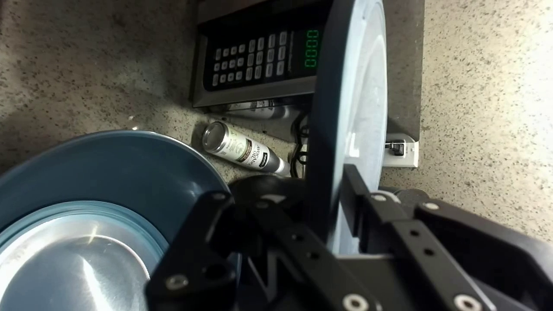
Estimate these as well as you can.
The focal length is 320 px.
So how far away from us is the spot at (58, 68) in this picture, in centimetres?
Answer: roughly 34.6 centimetres
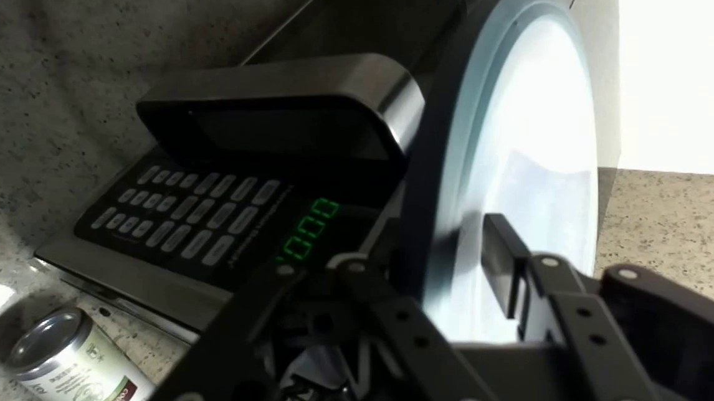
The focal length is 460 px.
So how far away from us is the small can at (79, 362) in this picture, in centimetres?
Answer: roughly 29.1 centimetres
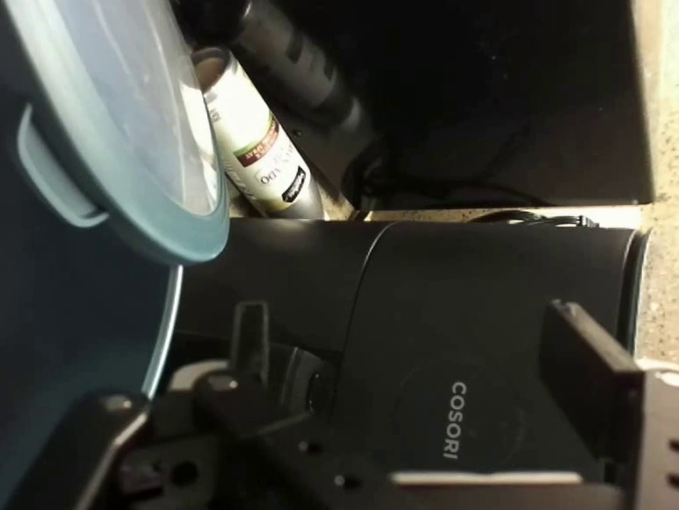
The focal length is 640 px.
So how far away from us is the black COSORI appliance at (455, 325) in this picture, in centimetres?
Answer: roughly 32.2 centimetres
